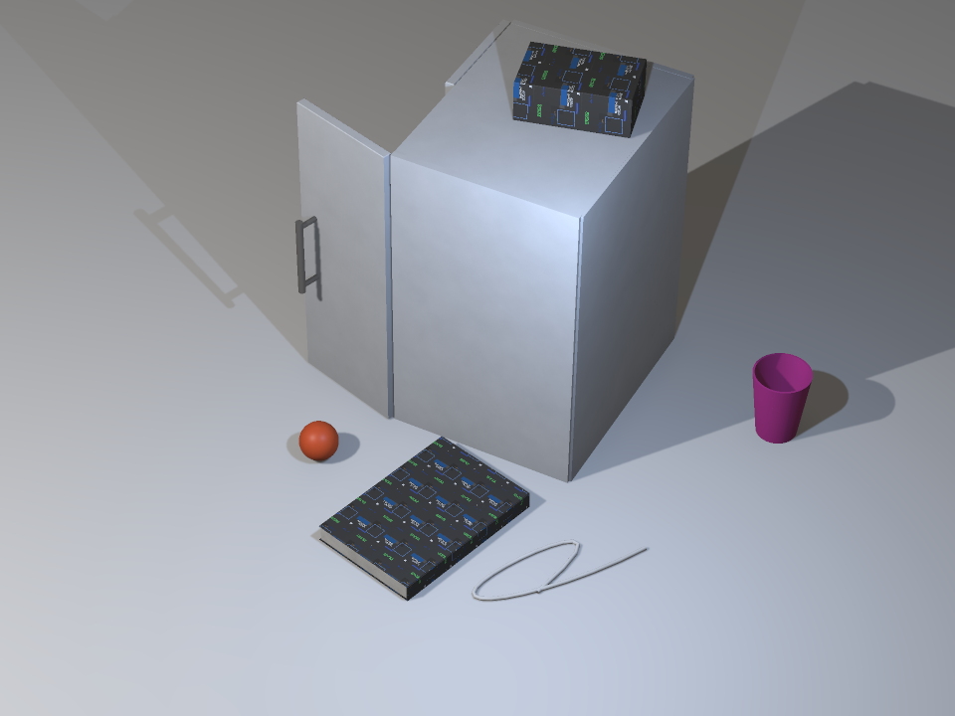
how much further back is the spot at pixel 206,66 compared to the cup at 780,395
0.75 metres

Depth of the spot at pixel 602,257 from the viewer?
3.57 metres

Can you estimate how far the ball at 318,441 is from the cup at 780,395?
0.65 metres

